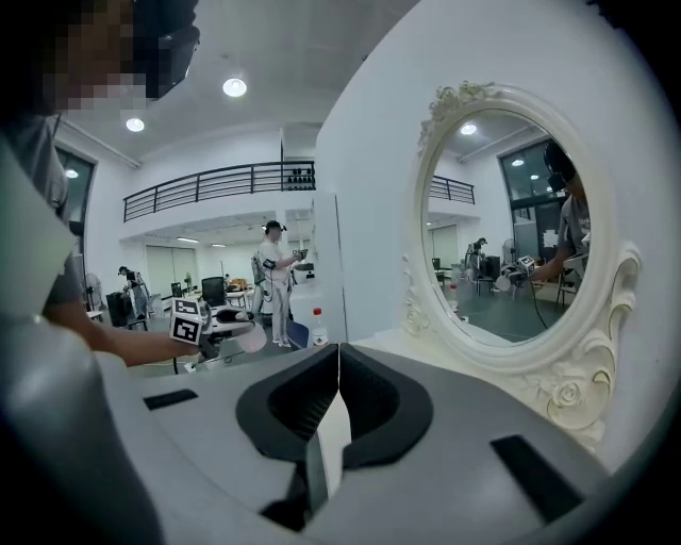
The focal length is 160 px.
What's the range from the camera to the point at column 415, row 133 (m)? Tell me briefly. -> Around 0.42 m.
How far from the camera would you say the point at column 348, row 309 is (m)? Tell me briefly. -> Estimated at 1.68 m.
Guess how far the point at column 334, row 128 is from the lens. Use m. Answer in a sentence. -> That's 1.41 m.
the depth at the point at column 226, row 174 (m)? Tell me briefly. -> Close to 3.19 m.
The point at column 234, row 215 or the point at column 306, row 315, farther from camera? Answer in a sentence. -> The point at column 234, row 215 is further away.
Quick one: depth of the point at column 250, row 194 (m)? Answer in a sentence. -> That's 3.28 m.
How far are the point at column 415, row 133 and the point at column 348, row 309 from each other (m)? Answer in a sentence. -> The distance is about 1.55 m.
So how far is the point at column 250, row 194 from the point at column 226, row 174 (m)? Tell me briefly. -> About 1.00 m.
